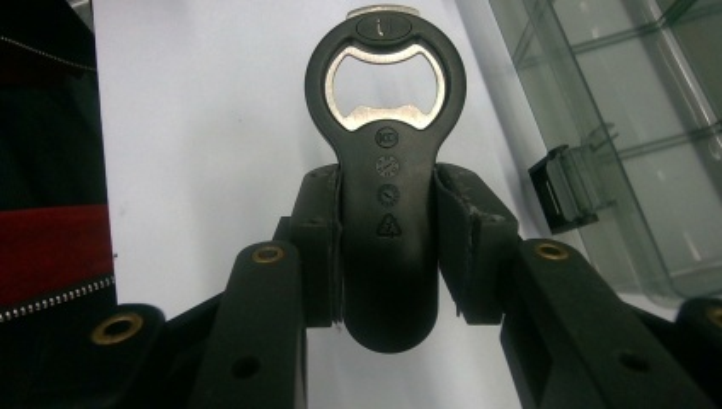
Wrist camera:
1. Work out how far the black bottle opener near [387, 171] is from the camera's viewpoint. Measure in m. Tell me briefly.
The depth of the black bottle opener near [387, 171] is 0.088 m.
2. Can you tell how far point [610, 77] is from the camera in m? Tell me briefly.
Point [610, 77] lies at roughly 0.151 m from the camera.
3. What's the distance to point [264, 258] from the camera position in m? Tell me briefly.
The camera is separated from point [264, 258] by 0.071 m.
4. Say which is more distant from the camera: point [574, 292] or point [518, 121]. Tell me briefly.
Checking point [574, 292] against point [518, 121], the farther from the camera turns out to be point [518, 121].
